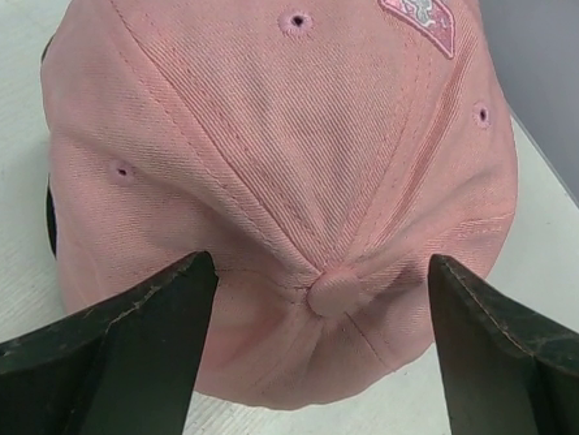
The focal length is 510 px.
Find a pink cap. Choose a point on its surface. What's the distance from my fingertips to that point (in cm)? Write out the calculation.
Where the fingertips would meet: pixel (319, 265), depth ≈ 14.9 cm
Pink cap: pixel (273, 99), depth ≈ 12.4 cm
Forward = object depth - fingertip depth = 12.4 - 14.9 = -2.5 cm
Right of the fingertips ≈ -1.0 cm
Down from the fingertips ≈ -4.3 cm
Straight-line distance = √(forward² + right² + down²) = √((-2.5)² + (-1.0)² + (-4.3)²) = 5.1 cm
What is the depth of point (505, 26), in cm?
51.8
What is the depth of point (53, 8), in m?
0.33
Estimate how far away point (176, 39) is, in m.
0.12
